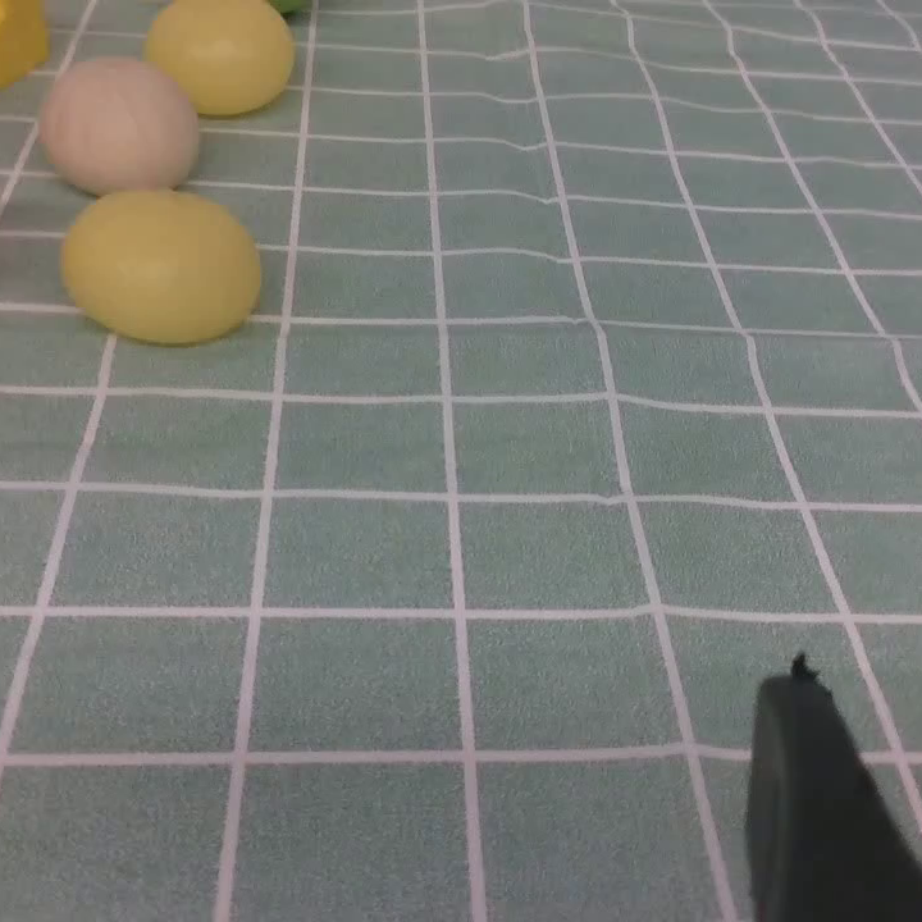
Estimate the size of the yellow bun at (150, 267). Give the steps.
Actual size ≈ 5.6 cm
Edge pixels: (62, 267), (260, 267)
Size in pixels = 260 − 62 = 198 px
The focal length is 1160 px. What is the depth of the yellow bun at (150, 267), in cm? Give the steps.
Distance = focal length × actual size / size in pixels = 1160 × 5.6 / 198 = 32.8 cm
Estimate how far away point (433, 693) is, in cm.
26.0
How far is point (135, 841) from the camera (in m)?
0.229
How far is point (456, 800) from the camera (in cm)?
24.1
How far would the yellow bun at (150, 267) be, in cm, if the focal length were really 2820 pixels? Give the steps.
Distance = focal length × actual size / size in pixels = 2820 × 5.6 / 198 = 79.8 cm
